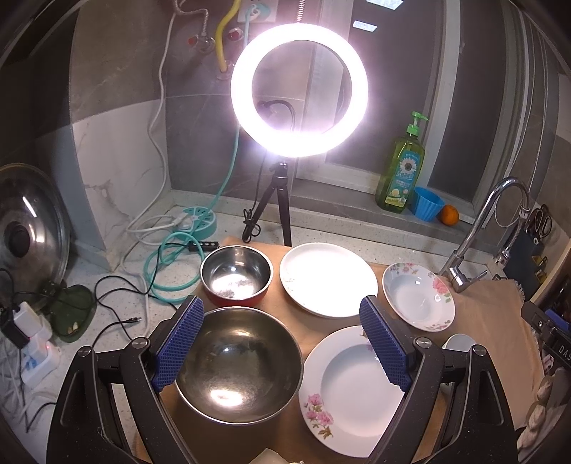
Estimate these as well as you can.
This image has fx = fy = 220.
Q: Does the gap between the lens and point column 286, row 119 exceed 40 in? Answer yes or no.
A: No.
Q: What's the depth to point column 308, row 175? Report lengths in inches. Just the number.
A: 24.8
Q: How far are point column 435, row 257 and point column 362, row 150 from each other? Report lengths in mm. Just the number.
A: 400
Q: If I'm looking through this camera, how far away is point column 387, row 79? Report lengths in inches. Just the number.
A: 17.5
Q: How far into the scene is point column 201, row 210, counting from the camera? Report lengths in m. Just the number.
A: 0.545
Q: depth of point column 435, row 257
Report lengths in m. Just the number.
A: 0.556
